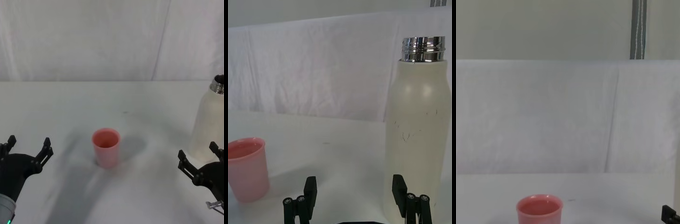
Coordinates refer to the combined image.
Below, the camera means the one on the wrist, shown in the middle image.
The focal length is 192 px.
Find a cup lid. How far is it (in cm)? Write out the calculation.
Pixel: (424, 49)
Edges: (402, 49), (444, 49)
Apparent size = 444 − 402 = 42 px
Real size ≈ 4.0 cm
Distance from the camera = focal length × real size ÷ apparent size = 192 × 4.0 ÷ 42 = 18.3 cm
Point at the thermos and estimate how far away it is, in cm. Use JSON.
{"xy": [418, 131], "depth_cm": 19.8}
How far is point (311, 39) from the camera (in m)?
0.62
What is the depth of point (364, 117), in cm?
65.2
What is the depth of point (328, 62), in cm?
63.0
